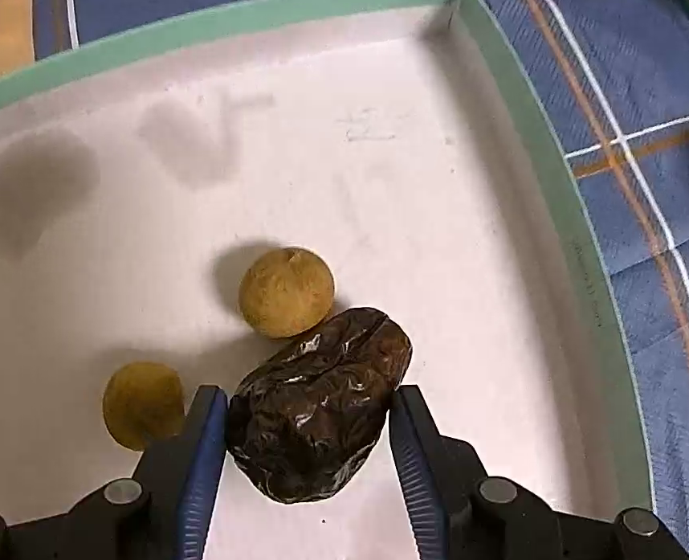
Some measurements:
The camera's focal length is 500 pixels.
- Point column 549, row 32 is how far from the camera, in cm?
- The camera is 17.7 centimetres from point column 549, row 32.
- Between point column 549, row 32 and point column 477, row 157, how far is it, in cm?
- Close to 7.5 centimetres.
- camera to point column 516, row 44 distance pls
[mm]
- 176 millimetres from the camera.
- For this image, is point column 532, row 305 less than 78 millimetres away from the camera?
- No.
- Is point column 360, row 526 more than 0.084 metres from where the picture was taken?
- Yes.
